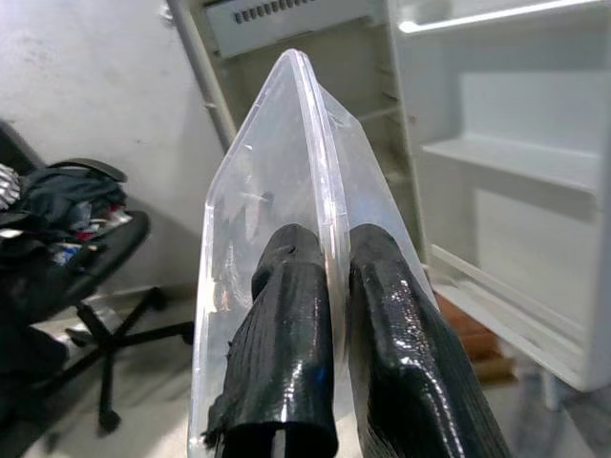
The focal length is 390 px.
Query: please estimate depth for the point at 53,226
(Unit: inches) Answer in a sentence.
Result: From the viewpoint of this photo, the point at 53,226 is 41.5 in away.
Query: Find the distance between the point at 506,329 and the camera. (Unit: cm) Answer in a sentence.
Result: The point at 506,329 appears at a camera distance of 71.8 cm.
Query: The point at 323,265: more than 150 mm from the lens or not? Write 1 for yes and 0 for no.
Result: 0
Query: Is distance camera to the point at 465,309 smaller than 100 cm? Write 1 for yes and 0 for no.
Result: 1
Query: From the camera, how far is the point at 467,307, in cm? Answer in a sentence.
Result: The point at 467,307 lies at roughly 78.3 cm from the camera.
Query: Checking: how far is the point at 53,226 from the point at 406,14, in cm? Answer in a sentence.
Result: The point at 53,226 and the point at 406,14 sit about 101.1 cm from each other.
